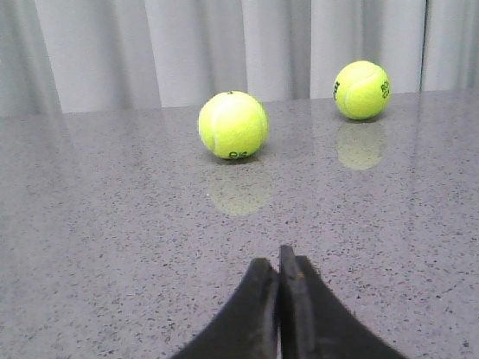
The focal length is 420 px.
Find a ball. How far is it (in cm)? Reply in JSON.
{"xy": [233, 123], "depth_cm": 41.4}
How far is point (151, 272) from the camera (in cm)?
27.2
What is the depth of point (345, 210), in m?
0.329
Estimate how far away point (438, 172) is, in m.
0.377
